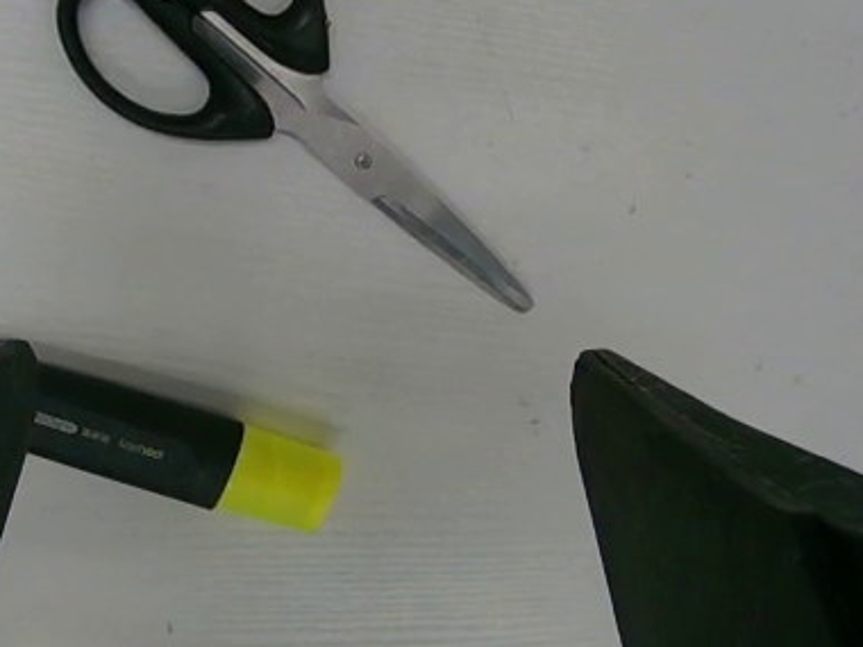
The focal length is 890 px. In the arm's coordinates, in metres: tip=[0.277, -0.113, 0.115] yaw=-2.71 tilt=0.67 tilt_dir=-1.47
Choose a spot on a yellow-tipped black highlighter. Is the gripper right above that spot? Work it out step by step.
Yellow-tipped black highlighter: at (101, 427)
Going straight down, the gripper lands at: (221, 231)
Gap right in the image ≈ -0.036 m
Gap up in the image ≈ -0.051 m
Image right, in the arm's axes = (cos(yaw), sin(yaw)) = (cos(-2.71), sin(-2.71)) = (-0.908, -0.418)
Image up, in the arm's axes = (-sin(yaw), cos(yaw)) = (0.418, -0.908)
Move = gap right × image right + gap up × image up = -0.036 × (-0.908, -0.418) + (-0.051) × (0.418, -0.908) = (0.011, 0.061) m
Goal = tip + move = (0.277, -0.113) + (0.011, 0.061) = (0.288, -0.052) m
Distance to move = √(0.011² + 0.061²) = 0.062 m
Lined up (within 0.02 m)? 0.062 ≥ 0.02, so no
